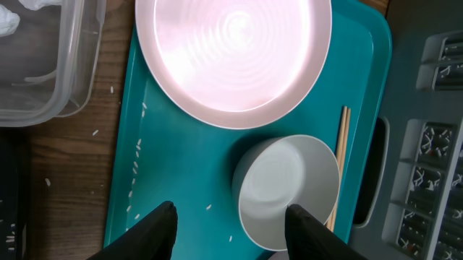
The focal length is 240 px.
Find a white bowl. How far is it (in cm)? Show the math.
Location: (286, 172)
Endpoints: (238, 205), (339, 177)
Size in pixels = sqrt((339 - 238)**2 + (205 - 177)**2) = 105 px
True size ~ 11.4 cm
Depth = focal length * true size / size in pixels = 240 * 11.4 / 105 = 26.1 cm
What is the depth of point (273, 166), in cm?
26.8
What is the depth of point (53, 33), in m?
0.18
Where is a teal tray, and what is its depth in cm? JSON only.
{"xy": [192, 151], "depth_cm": 23.6}
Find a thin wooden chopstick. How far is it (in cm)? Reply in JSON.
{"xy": [343, 137], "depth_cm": 30.4}
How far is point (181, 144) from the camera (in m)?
0.23
